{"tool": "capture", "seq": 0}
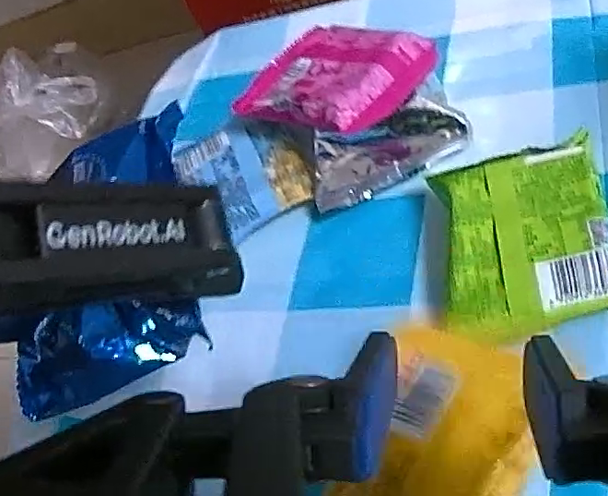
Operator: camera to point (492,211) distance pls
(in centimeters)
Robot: 25.0 centimeters
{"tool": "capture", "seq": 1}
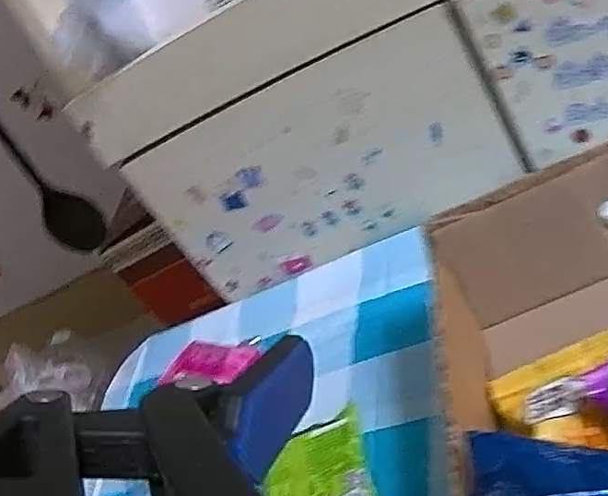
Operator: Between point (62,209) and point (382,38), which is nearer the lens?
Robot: Point (382,38)
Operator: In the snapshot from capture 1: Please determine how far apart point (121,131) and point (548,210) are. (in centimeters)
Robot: 29.9 centimeters
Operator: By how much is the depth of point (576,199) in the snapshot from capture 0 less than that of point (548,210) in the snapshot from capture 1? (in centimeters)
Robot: 8.8 centimeters
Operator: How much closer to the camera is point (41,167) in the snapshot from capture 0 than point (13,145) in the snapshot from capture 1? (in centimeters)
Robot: 25.3 centimeters
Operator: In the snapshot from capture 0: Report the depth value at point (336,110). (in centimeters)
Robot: 27.7 centimeters
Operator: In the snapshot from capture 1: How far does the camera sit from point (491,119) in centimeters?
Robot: 43.3 centimeters
